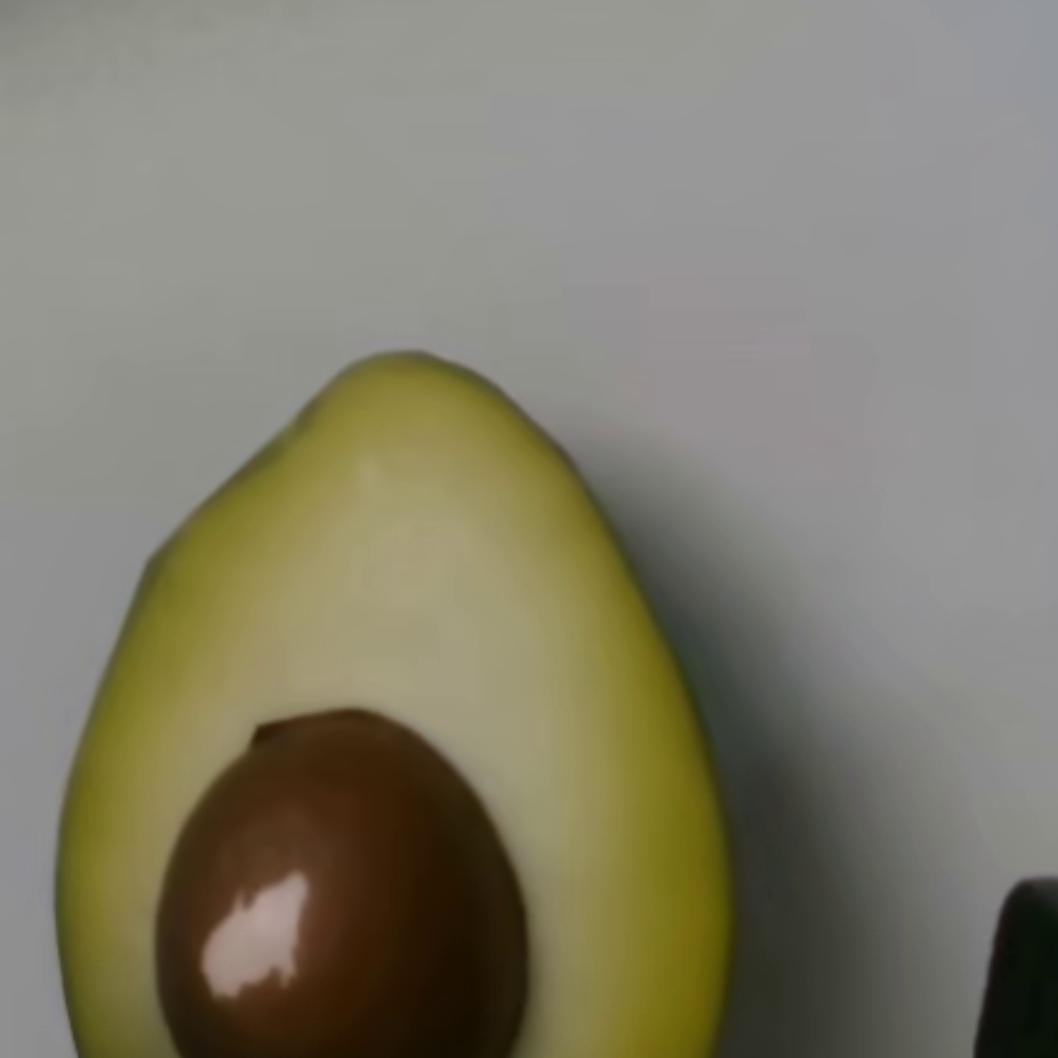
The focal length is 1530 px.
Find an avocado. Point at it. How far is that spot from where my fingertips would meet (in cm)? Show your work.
Where the fingertips would meet: at (364, 925), depth ≈ 12.0 cm
Avocado: at (391, 882), depth ≈ 13.7 cm
Ahead = object depth - fingertip depth = 13.7 - 12.0 = 1.7 cm
Right of the fingertips ≈ 0.3 cm
Down from the fingertips ≈ 0.0 cm
Straight-line distance = √(ahead² + right² + down²) = √(1.7² + 0.3² + 0.0²) = 1.7 cm
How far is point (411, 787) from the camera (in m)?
0.141
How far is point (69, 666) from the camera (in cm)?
18.4
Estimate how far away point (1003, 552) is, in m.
0.172
